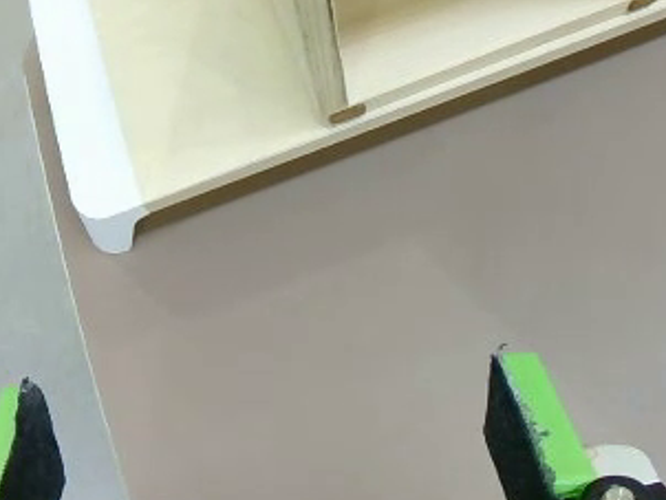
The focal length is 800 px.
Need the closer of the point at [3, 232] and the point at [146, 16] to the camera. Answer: The point at [146, 16]
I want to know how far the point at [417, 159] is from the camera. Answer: 0.484 m
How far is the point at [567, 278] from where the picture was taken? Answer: 0.460 m
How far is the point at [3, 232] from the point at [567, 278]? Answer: 1.203 m
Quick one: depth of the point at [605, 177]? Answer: 0.472 m
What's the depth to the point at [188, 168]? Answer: 0.441 m
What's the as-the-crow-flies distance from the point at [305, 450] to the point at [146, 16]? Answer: 0.278 m
